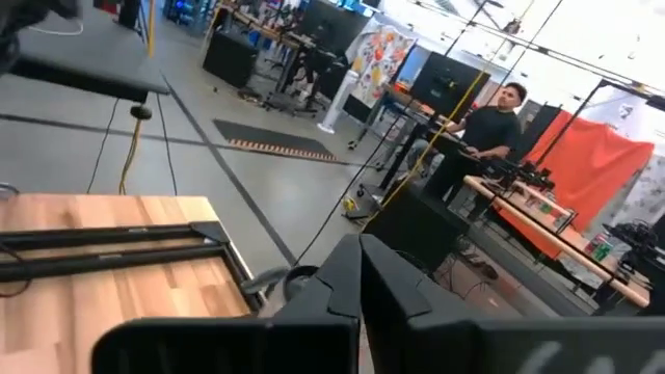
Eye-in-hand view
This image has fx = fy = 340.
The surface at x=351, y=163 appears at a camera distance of 13.5 feet.
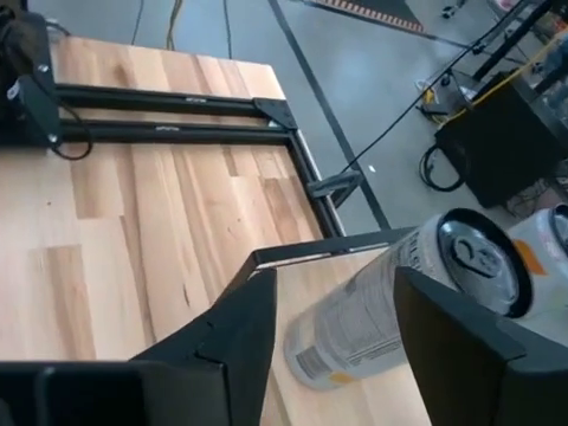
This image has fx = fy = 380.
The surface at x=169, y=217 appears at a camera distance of 1.5 feet.
